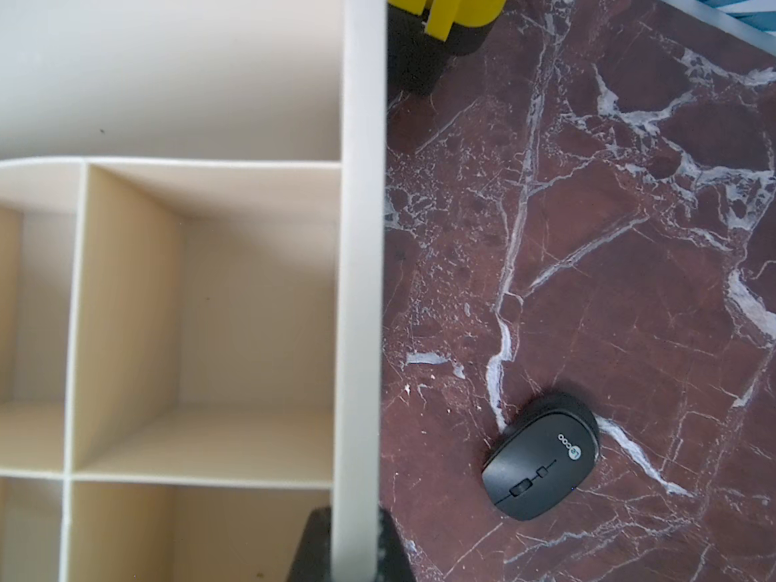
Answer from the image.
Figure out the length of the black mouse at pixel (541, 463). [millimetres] 98 millimetres
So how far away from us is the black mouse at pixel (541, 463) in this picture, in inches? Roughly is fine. 13 inches
